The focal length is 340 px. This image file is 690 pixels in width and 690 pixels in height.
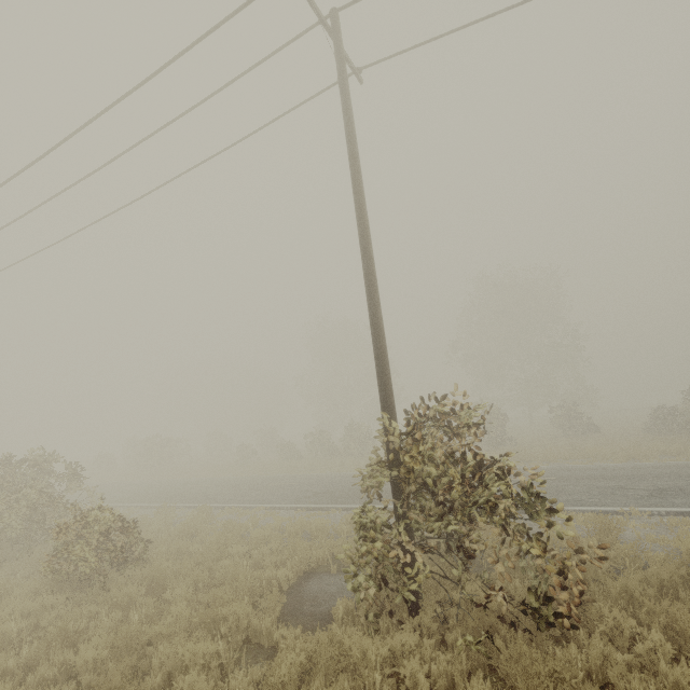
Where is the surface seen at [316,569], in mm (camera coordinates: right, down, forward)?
(-695, 5467, 8391)

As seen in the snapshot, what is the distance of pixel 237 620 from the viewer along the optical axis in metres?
5.81

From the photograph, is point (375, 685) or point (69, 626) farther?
point (69, 626)

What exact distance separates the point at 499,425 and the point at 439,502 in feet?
74.3

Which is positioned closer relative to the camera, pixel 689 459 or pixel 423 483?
pixel 423 483

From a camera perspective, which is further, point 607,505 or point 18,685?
point 607,505

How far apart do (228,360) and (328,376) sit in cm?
3179

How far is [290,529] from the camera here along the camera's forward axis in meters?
10.3

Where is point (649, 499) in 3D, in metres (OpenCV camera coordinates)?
(8.64, 4.39, 9.79)

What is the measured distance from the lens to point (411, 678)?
4.27 m

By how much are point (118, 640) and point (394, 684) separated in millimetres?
4258

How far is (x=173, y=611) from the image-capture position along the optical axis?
606 centimetres

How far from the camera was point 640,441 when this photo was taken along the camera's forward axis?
21.3m

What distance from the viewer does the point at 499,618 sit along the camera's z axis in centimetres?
514

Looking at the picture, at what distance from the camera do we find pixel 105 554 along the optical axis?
810 cm

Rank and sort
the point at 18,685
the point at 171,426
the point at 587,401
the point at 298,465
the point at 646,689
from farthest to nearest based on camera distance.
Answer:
the point at 171,426
the point at 587,401
the point at 298,465
the point at 18,685
the point at 646,689

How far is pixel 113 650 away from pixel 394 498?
16.0ft

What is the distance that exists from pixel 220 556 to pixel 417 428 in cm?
669

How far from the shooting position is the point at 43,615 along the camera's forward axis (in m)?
6.62

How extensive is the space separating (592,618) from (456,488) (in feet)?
9.25

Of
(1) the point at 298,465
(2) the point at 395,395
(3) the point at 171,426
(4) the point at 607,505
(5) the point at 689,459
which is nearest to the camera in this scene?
(4) the point at 607,505

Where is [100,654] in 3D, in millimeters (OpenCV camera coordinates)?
(-3639, 4619, 5141)
